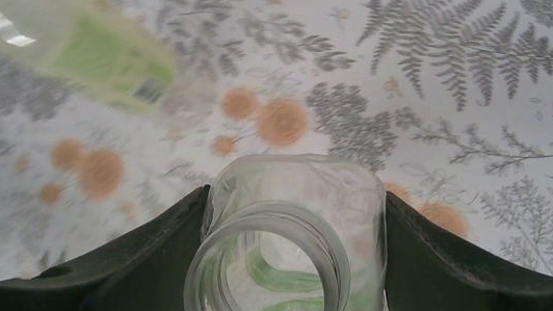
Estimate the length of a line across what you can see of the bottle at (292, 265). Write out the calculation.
Physical size ≈ 6.0 cm
Opposite edges: (190, 265), (385, 265)
Size in the image = 385 − 190 = 195 px
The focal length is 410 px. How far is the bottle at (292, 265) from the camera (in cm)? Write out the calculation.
Distance from the camera = focal length × physical size / size in the image = 410 × 6.0 / 195 = 12.6 cm
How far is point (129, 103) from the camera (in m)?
0.262
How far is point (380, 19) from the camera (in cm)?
33.4
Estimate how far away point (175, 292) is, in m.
0.104
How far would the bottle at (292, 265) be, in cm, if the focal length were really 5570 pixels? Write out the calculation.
Distance from the camera = focal length × physical size / size in the image = 5570 × 6.0 / 195 = 171.4 cm
